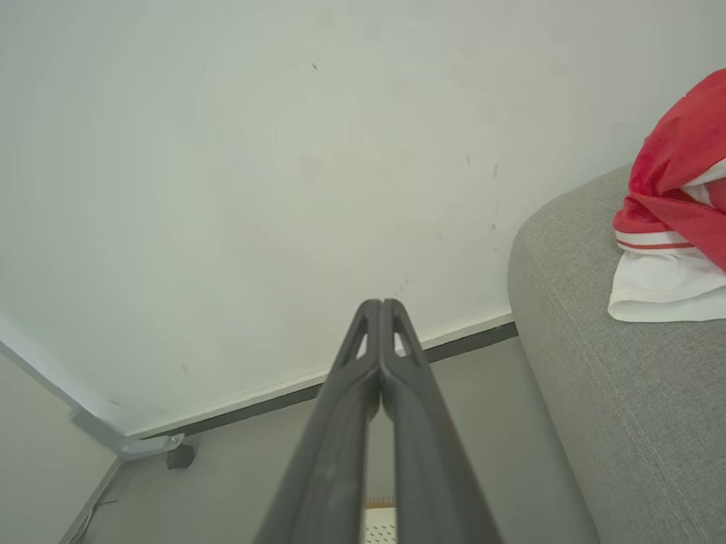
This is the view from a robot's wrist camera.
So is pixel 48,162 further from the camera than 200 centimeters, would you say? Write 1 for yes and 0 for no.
0
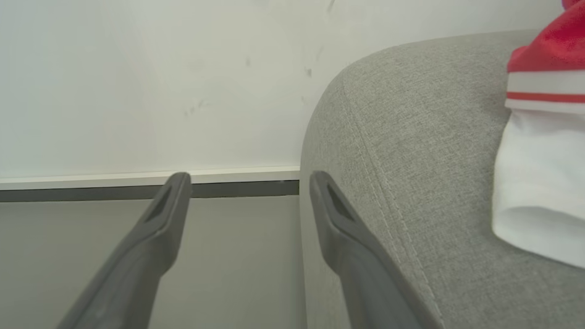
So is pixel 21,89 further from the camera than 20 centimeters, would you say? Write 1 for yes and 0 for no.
1
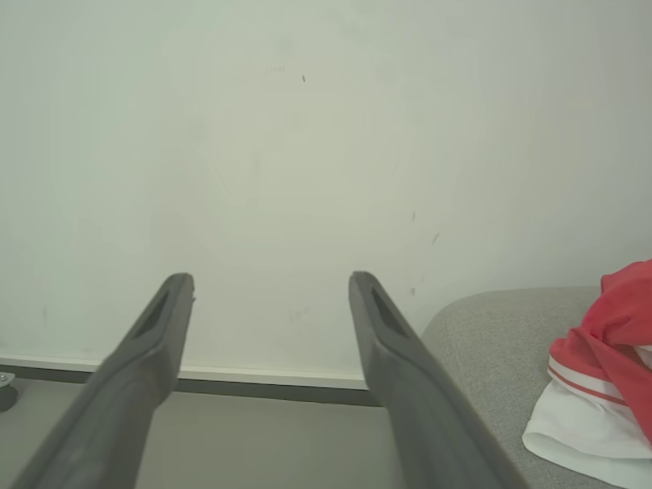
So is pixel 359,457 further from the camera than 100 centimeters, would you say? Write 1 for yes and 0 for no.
0
